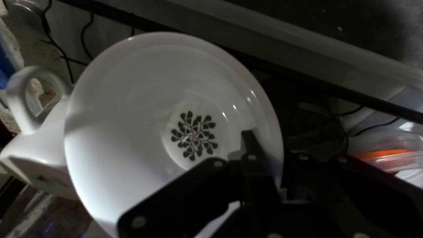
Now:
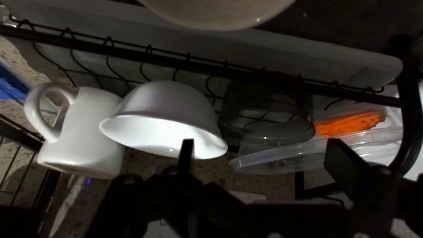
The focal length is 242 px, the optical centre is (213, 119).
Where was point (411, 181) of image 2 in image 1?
on the gripper
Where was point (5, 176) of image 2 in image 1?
out of view
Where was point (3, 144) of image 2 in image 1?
out of view
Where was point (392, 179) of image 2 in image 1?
on the gripper
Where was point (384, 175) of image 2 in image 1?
on the gripper
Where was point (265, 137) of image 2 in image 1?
hidden
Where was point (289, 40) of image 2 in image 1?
[327, 43]
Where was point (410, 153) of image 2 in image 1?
out of view
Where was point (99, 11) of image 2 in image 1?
out of view
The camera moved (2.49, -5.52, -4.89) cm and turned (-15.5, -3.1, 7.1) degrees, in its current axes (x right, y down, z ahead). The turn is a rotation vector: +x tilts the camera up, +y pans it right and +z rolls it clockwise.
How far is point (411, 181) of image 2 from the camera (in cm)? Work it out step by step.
In image 1: it moves with the camera, so can't triangulate
Estimated depth: about 11.6 cm
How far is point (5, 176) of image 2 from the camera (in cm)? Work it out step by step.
In image 1: out of view, so can't triangulate
Estimated depth: about 37.3 cm
